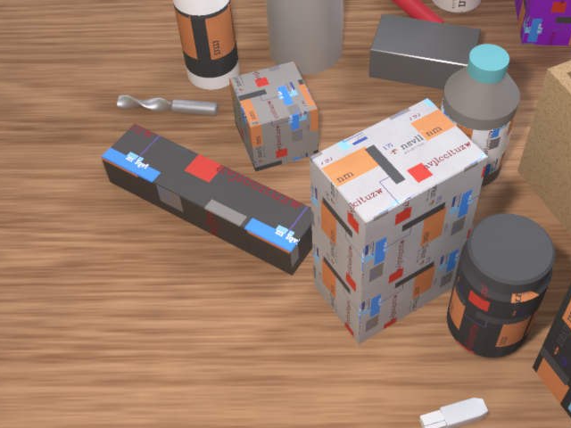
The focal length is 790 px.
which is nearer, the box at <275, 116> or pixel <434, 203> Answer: pixel <434, 203>
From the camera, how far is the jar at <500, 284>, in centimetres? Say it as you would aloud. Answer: fifty centimetres
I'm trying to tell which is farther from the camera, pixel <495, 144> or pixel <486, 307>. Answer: pixel <495, 144>
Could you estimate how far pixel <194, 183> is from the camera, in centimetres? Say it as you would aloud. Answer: sixty-five centimetres
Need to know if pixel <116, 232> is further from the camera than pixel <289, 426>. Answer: yes
